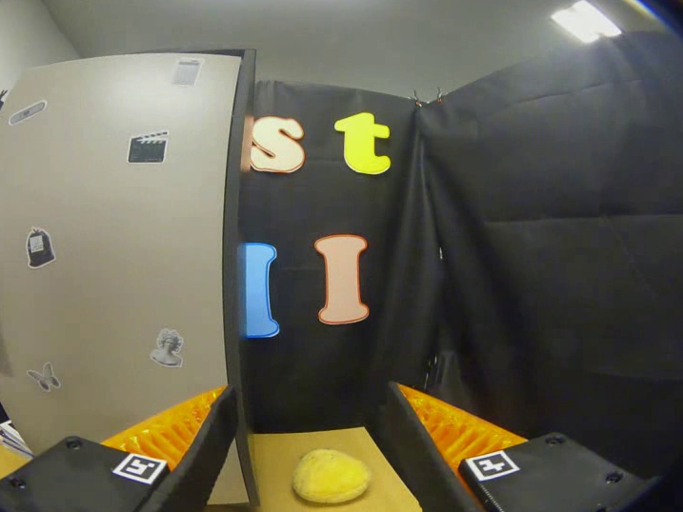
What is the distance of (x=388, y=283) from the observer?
1.036 meters

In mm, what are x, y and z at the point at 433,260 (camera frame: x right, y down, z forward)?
(313, 15, 1000)

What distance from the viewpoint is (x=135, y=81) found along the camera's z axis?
280 mm

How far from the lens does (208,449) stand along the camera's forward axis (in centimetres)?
8.8

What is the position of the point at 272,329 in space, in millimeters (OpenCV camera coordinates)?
(-193, 240, 834)

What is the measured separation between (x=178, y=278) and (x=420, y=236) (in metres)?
0.875

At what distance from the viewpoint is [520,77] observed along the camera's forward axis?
0.680 m

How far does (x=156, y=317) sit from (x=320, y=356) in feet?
2.305

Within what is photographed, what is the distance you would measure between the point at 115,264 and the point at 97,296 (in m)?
0.051

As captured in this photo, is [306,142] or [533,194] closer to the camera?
[533,194]

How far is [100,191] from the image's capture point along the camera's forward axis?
0.882ft

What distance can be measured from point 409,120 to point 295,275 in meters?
0.858

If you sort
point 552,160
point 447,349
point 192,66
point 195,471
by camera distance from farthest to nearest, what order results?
point 447,349
point 552,160
point 192,66
point 195,471

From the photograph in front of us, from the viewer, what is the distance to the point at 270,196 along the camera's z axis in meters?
0.893

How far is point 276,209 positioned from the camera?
0.901 metres

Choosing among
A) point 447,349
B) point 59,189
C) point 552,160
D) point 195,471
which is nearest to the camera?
point 195,471

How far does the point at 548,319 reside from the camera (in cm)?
60.0

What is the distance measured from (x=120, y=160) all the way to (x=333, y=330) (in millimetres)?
818

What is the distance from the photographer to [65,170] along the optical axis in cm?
24.4

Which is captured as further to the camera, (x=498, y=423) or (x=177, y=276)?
(x=498, y=423)

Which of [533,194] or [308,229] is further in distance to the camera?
[308,229]

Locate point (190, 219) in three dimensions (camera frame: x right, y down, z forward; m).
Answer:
(-0.169, -0.048, 0.314)

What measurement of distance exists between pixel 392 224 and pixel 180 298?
0.866 metres
